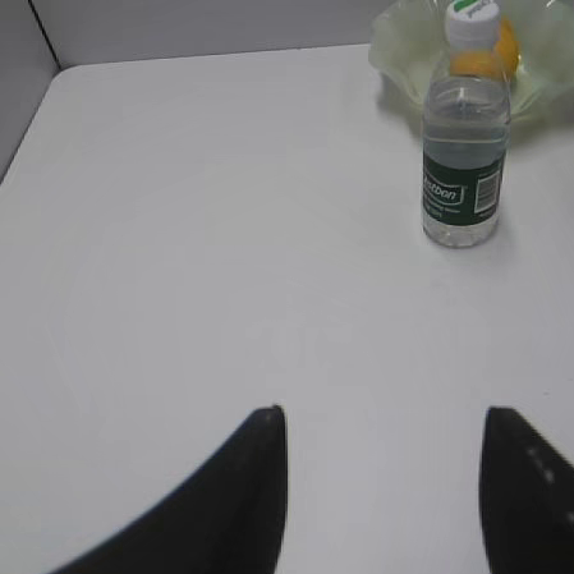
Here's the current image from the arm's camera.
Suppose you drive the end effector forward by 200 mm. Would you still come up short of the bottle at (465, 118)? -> Yes
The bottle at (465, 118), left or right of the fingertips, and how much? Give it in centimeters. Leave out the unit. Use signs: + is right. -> 5.7
